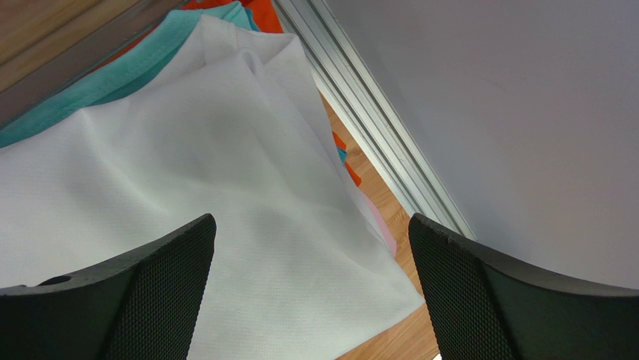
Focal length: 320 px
| depth of pixel (144, 87) | 16.5 centimeters |
| the white shirt at (210, 203) depth estimate | 18.1 centimeters |
| camera-to-pixel (445, 221) distance | 38.1 centimeters |
| lens-to-metal rail at (367, 120) distance | 33.8 centimeters |
| far object pixel (214, 314) vs pixel (167, 29) | pixel (214, 314) |
| Euclidean pixel (214, 314)–pixel (445, 221) | 28.5 centimeters |
| pixel (374, 71) range from camera | 33.3 centimeters |
